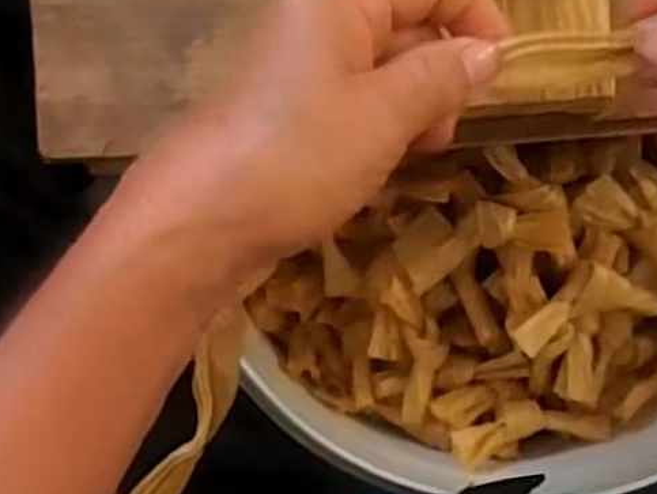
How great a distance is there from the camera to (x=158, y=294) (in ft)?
0.826

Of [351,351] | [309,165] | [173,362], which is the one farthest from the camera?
[351,351]

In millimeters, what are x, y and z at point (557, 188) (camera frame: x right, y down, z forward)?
(106, -27, 436)

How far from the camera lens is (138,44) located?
38.6 centimetres

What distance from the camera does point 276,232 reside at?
0.253 m

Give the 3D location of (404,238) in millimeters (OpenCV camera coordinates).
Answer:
(36, -4, 451)

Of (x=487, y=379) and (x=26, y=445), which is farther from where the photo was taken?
(x=487, y=379)

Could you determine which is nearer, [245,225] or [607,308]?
[245,225]

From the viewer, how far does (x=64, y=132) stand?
15.01 inches

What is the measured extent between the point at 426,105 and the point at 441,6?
0.132ft

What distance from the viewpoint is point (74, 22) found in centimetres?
38.3

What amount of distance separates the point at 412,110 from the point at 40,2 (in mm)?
194

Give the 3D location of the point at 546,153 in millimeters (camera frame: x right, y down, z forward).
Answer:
(101, -44, 438)

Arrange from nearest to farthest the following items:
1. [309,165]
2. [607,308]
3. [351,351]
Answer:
[309,165], [607,308], [351,351]

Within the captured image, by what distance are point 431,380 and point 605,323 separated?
8.7 centimetres

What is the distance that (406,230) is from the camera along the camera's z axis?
45.2cm

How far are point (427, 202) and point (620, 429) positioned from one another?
14.3 cm

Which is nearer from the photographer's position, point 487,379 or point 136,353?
point 136,353

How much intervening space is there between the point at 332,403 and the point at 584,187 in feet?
0.525

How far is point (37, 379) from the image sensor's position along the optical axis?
0.249m

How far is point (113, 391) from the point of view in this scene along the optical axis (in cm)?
25.5

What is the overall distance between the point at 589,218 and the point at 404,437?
143 millimetres

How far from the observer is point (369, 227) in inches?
18.14
